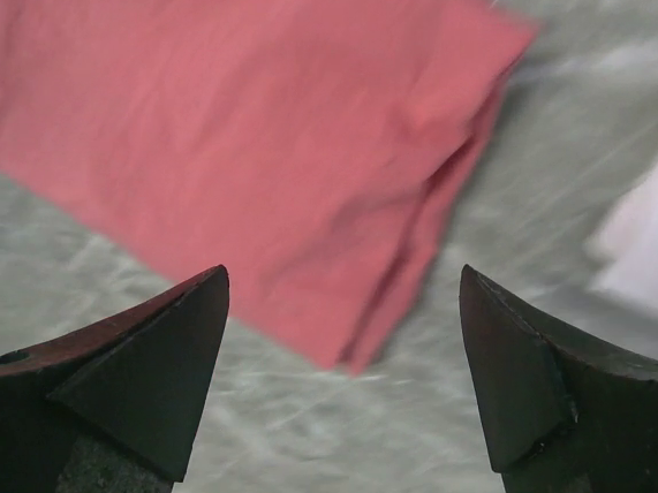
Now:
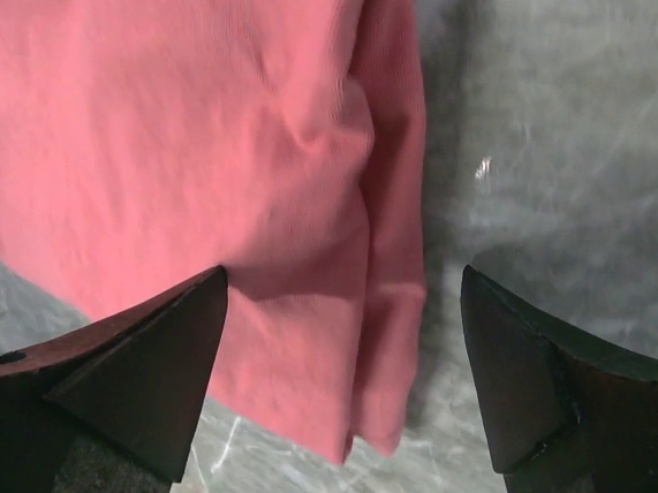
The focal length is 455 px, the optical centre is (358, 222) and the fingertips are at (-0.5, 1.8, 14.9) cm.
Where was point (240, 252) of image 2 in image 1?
[342, 187]
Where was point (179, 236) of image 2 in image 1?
[273, 168]
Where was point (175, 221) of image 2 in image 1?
[276, 156]
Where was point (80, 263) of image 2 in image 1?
[121, 171]
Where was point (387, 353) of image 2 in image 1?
[397, 287]
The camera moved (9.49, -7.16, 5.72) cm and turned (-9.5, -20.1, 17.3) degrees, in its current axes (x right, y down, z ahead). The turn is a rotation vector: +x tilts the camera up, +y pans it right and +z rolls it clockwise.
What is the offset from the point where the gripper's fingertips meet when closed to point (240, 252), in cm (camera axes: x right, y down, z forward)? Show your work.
Same point in image 1: (342, 187)
Lens distortion: small
Corrected for the turn = (342, 187) rotated by (9.5, 20.1, -17.3) degrees = (483, 88)
Shift in x = 483 - 240 = 243 px
Pixels from centre = 483 - 358 = 125 px
Depth = (focal length * move right - pixels from centre * move ahead) / shift = (455 * 9.49 - 125 * 5.72) / 243 = (4317.95 - 715) / 243 = 3602.95 / 243 = 14.8 cm
Right of the camera = (x - centre x) * depth / focal length = (240 - 358) * 14.8 / 455 = -3.8 cm
Down from the camera = (y - centre y) * depth / focal length = (252 - 222) * 14.8 / 455 = 1.0 cm
Offset = (right, down, depth) - fingertips = (-3.8, 1.0, 14.8) - (-0.5, 1.8, 14.9) = (-3.3, -0.8, -0.1) cm
Between the fingers? maybe
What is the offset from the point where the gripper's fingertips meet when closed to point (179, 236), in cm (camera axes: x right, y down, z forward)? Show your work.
Same point in image 1: (273, 168)
Lens distortion: small
Corrected for the turn = (273, 168) rotated by (9.5, 20.1, -17.3) degrees = (408, 95)
Shift in x = 408 - 179 = 229 px
Pixels from centre = 408 - 358 = 50 px
Depth = (focal length * move right - pixels from centre * move ahead) / shift = (455 * 9.49 - 50 * 5.72) / 229 = (4317.95 - 286) / 229 = 4031.95 / 229 = 17.6 cm
Right of the camera = (x - centre x) * depth / focal length = (179 - 358) * 17.6 / 455 = -6.9 cm
Down from the camera = (y - centre y) * depth / focal length = (236 - 222) * 17.6 / 455 = 0.5 cm
Offset = (right, down, depth) - fingertips = (-6.9, 0.5, 17.6) - (-0.5, 1.8, 14.9) = (-6.4, -1.3, 2.7) cm
Between the fingers? no
